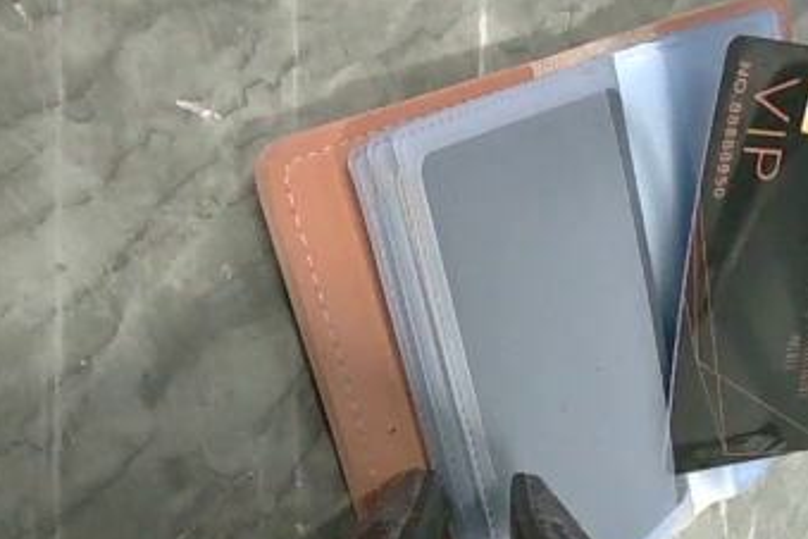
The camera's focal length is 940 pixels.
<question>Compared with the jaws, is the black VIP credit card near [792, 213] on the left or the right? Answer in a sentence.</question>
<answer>From the hand's current position, the black VIP credit card near [792, 213] is to the right.</answer>
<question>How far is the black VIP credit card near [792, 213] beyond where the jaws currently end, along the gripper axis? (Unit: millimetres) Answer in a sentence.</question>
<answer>The approach-axis offset between the TCP and the black VIP credit card near [792, 213] is 67 millimetres.</answer>
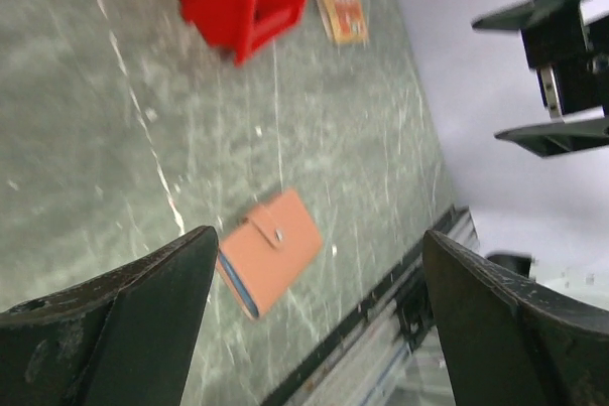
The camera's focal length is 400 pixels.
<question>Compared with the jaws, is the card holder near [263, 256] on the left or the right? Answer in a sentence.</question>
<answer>From the hand's current position, the card holder near [263, 256] is to the left.</answer>
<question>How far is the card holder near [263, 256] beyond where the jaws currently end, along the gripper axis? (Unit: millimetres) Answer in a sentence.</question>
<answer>The approach-axis offset between the TCP and the card holder near [263, 256] is 90 millimetres.</answer>
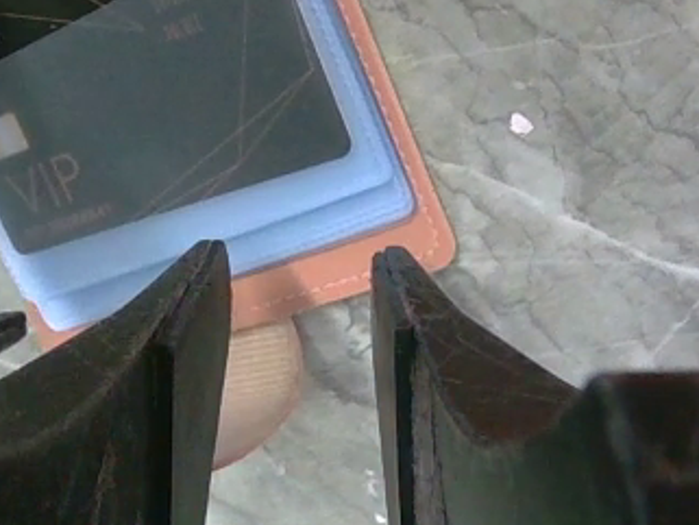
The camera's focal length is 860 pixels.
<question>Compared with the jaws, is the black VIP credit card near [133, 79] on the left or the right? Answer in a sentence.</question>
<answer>From the hand's current position, the black VIP credit card near [133, 79] is to the left.</answer>
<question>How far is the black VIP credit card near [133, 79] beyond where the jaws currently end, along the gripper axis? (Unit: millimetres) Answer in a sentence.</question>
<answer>The approach-axis offset between the TCP and the black VIP credit card near [133, 79] is 36 millimetres.</answer>
